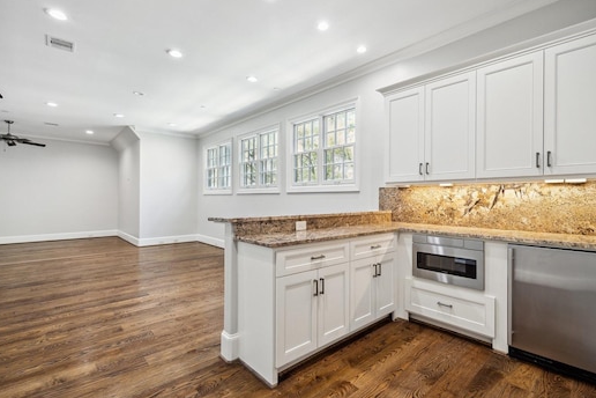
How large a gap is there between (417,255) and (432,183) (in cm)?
72

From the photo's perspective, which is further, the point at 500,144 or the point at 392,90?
the point at 392,90

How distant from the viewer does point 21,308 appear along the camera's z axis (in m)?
3.39

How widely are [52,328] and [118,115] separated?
4.69m

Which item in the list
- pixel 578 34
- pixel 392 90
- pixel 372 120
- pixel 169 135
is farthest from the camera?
pixel 169 135

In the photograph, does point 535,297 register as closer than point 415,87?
Yes

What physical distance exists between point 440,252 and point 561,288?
0.85m

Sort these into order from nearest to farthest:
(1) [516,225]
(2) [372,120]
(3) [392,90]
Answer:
(1) [516,225] < (3) [392,90] < (2) [372,120]

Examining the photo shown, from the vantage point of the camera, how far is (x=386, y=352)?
242cm

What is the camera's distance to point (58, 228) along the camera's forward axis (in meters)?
8.53

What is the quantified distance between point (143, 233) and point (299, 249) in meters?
6.53

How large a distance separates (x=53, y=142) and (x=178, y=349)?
28.7 ft

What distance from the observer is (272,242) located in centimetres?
199

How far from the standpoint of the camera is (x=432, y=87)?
299 cm

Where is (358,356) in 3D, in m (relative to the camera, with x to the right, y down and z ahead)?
(0.47, 1.21, 2.35)

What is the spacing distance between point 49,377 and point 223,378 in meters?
1.19

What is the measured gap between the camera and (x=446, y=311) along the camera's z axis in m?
2.70

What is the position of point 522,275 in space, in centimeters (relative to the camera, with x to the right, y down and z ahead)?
(168, 57, 227)

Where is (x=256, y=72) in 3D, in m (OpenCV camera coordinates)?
(-0.56, -1.72, 4.22)

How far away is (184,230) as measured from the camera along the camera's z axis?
26.7ft

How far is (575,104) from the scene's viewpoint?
222cm

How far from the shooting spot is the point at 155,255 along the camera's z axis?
6399mm

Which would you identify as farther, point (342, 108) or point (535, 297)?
point (342, 108)
